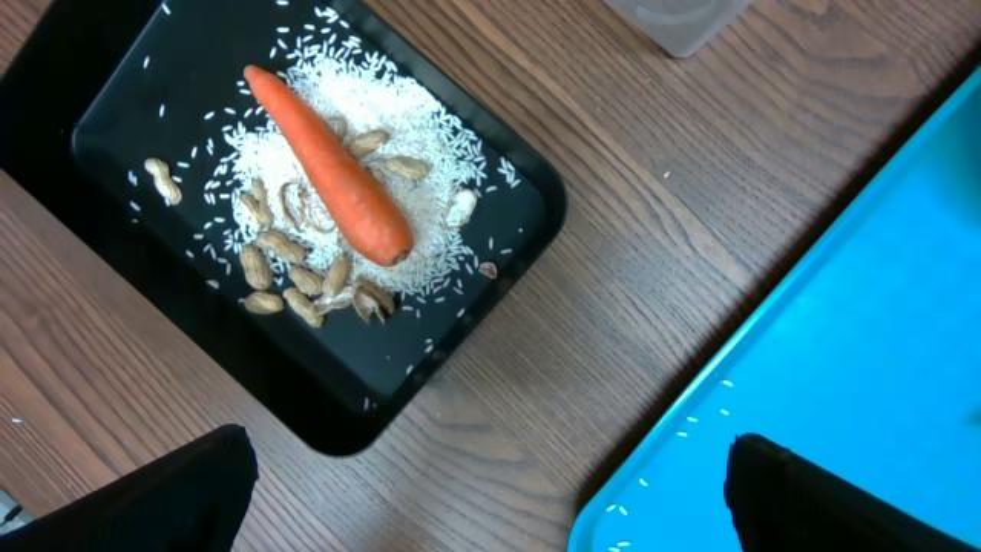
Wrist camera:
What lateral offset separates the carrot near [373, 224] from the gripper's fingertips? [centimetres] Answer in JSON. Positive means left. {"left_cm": 6}
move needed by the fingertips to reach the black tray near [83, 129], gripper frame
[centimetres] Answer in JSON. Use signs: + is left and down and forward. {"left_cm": 24, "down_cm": -2, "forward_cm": 23}
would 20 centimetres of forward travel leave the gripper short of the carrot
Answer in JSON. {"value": false}
